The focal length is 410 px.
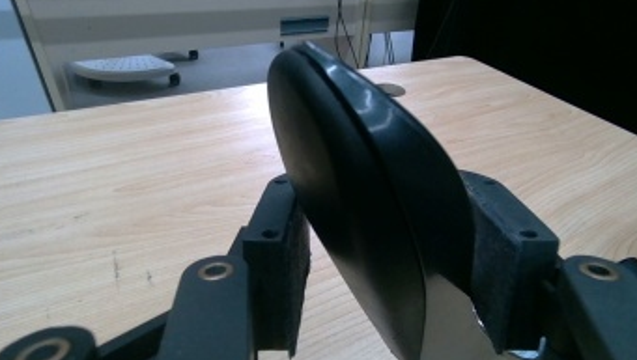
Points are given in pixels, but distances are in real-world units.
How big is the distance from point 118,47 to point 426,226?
1.512m

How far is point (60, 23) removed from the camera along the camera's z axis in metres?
1.232

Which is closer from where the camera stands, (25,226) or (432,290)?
(432,290)

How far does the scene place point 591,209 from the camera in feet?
1.304

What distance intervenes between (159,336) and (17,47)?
4.704ft

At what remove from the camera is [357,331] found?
276 millimetres

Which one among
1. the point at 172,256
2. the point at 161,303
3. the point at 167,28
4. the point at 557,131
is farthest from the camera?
the point at 167,28

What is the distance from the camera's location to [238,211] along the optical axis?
14.45 inches

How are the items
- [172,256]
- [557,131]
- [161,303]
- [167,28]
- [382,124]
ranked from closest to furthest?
[382,124] < [161,303] < [172,256] < [557,131] < [167,28]

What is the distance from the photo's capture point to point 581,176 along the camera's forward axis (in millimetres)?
447

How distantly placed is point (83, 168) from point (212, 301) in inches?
15.88

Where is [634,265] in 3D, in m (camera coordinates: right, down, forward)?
(0.259, 0.071, 0.317)

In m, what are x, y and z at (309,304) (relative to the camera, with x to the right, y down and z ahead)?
(-0.006, 0.090, 0.292)

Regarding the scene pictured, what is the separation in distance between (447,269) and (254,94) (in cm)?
51.8

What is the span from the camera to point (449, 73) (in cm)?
68.5

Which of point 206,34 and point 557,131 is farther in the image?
point 206,34

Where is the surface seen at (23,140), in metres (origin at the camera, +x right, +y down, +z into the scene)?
(-0.309, -0.041, 0.438)

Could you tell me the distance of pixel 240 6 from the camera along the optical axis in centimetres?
146.4

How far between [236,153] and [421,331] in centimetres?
38.2

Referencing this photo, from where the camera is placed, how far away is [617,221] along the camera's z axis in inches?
15.23

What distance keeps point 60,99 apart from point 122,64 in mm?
556

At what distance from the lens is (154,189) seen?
38.6cm

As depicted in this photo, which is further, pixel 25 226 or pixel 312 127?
pixel 25 226
